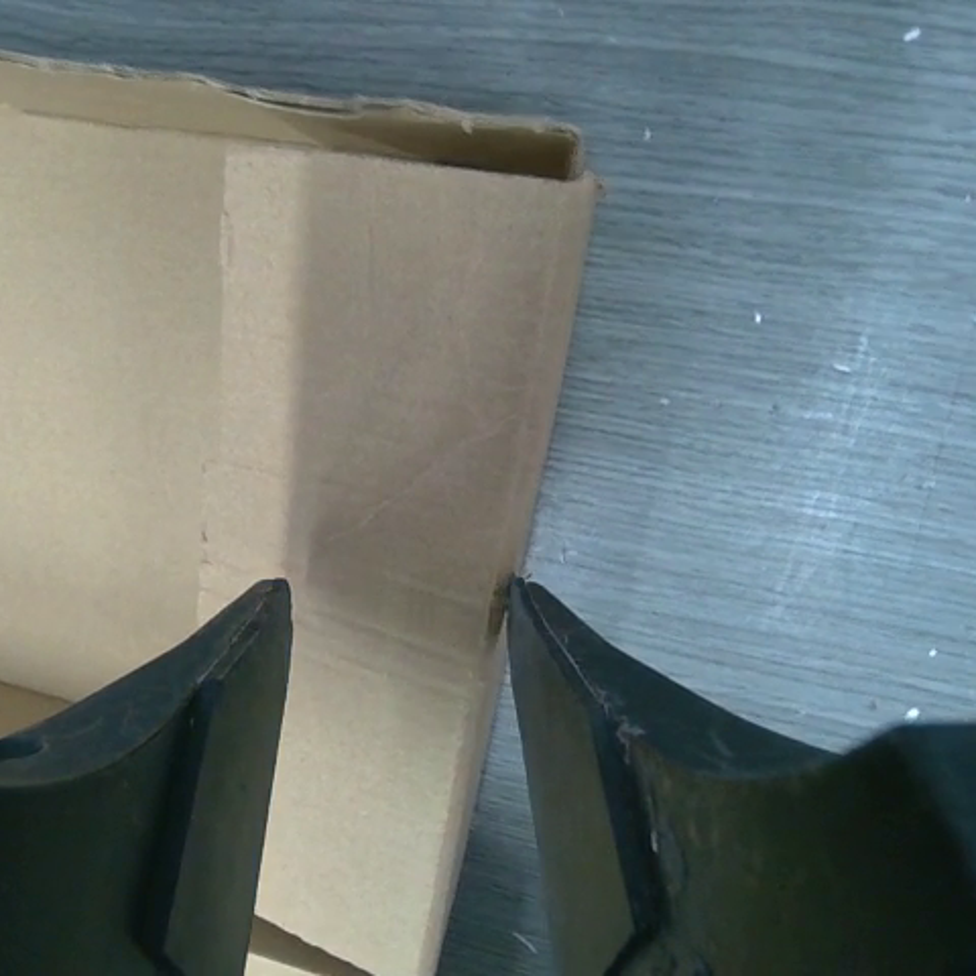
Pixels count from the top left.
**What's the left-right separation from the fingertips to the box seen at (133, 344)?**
2.8 inches to the left

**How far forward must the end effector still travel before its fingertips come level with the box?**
3.4 inches

